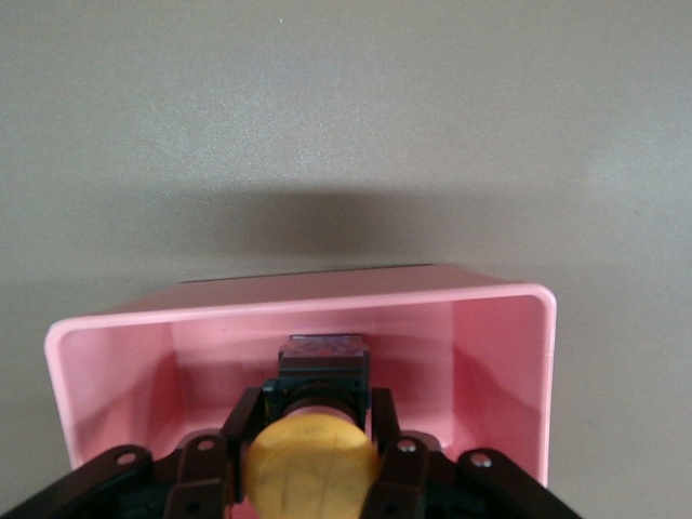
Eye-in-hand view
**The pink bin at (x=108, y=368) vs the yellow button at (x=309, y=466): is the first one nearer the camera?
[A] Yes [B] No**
B

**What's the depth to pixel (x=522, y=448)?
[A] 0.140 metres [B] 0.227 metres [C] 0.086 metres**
A

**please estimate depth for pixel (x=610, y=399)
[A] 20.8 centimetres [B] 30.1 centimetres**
A

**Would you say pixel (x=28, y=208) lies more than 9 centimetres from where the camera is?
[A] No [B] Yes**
B

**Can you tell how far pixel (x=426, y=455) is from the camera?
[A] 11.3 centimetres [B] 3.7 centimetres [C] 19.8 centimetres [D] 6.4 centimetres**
A

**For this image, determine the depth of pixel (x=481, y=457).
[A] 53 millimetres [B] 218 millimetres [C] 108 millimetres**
C

